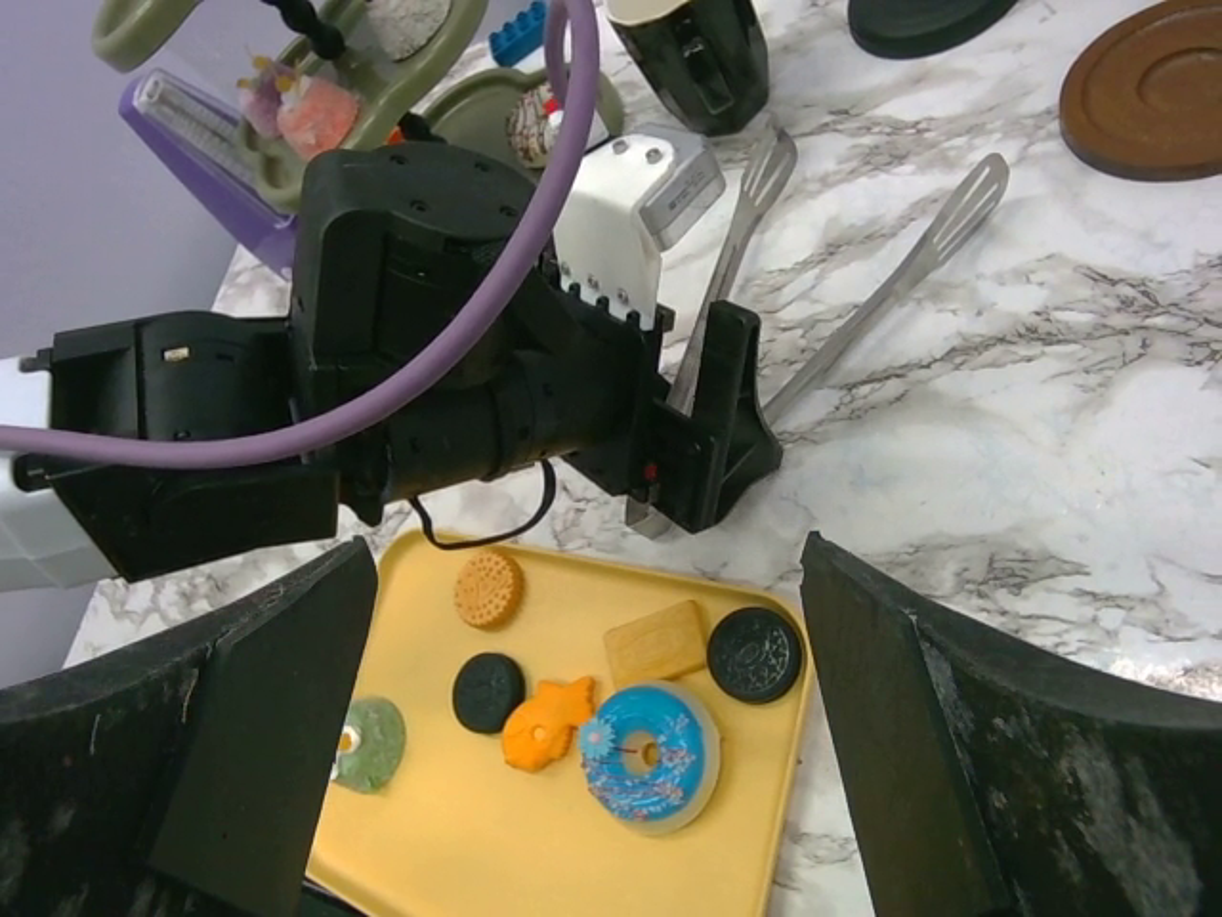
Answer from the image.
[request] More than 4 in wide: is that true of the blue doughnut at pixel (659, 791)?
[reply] no
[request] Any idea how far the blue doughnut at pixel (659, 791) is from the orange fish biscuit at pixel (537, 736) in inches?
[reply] 3.4
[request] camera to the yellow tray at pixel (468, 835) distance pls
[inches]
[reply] 16.3
